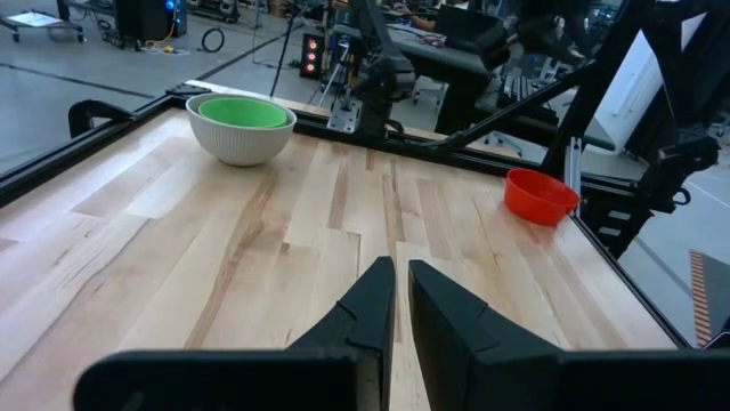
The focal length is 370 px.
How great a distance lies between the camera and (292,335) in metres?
0.31

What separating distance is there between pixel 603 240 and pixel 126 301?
84.7cm

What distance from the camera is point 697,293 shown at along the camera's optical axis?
214.6 cm

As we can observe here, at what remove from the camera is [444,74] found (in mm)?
977

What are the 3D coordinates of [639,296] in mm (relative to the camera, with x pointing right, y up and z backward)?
(349, -112, -471)

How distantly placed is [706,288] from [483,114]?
90.39 inches

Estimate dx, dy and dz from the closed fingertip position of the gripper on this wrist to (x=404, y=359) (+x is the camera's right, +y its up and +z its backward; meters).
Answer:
(0.021, -0.109, -0.207)

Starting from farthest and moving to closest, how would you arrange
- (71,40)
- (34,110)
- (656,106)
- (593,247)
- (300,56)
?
(300,56) > (71,40) > (656,106) > (34,110) > (593,247)

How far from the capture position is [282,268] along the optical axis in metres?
0.38

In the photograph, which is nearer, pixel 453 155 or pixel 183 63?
pixel 453 155

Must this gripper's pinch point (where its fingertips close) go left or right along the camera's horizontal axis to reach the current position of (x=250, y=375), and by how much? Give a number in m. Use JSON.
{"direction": "left", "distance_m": 0.021}

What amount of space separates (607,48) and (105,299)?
2.513 ft

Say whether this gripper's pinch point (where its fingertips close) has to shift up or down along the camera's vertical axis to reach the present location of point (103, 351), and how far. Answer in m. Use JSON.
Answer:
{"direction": "down", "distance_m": 0.084}

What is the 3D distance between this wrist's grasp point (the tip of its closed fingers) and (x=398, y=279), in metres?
0.30

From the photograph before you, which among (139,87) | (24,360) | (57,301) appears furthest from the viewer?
(139,87)

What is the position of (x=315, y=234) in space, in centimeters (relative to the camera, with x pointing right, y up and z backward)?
(-6.2, -3.0, -43.8)

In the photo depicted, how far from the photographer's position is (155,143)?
53.8cm

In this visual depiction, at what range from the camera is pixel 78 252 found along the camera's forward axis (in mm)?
335

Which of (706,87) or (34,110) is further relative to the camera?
(34,110)

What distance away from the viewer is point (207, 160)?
20.83 inches

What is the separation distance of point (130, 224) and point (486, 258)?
0.41 m

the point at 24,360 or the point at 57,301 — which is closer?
the point at 24,360

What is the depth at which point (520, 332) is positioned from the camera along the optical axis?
6.4 cm

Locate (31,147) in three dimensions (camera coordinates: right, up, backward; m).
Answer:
(-1.894, 0.347, -2.056)

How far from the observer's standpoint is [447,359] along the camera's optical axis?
0.232ft

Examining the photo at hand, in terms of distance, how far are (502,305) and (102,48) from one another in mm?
4763

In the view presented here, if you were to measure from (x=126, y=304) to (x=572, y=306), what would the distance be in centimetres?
45.5
